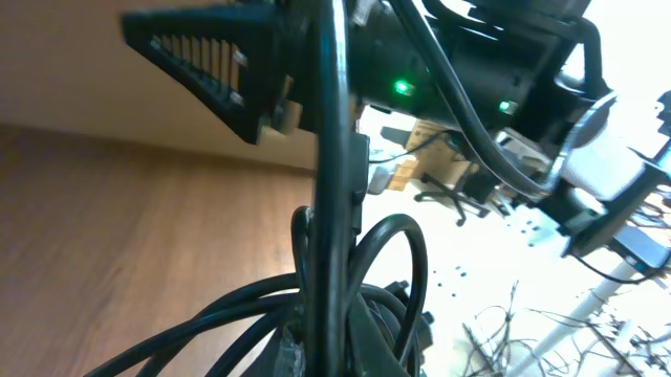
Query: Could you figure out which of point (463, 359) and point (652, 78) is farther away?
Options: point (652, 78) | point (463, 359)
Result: point (652, 78)
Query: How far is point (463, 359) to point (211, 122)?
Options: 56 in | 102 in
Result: 56 in
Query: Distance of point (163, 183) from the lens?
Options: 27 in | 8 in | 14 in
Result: 27 in
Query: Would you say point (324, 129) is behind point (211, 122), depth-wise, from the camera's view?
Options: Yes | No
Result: No
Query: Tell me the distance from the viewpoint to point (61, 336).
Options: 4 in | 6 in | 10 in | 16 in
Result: 16 in
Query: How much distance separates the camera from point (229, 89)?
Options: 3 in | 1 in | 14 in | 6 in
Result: 6 in
